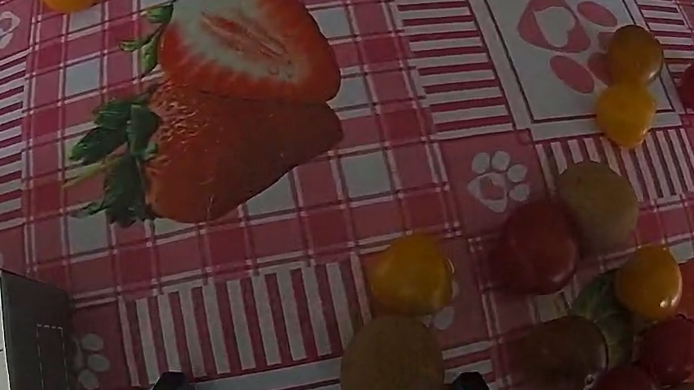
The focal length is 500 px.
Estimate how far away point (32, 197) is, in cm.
13.2
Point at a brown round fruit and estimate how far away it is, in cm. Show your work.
Pixel: (390, 369)
Endpoints: (340, 372), (444, 372)
Span in pixels = 444 - 340 = 104 px
True span ≈ 2.4 cm
Distance = focal length × true span / span in pixels = 500 × 2.4 / 104 = 11.5 cm
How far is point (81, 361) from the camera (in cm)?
12.5
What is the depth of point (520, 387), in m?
0.124
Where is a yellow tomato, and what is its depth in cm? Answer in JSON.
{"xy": [650, 285], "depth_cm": 11.5}
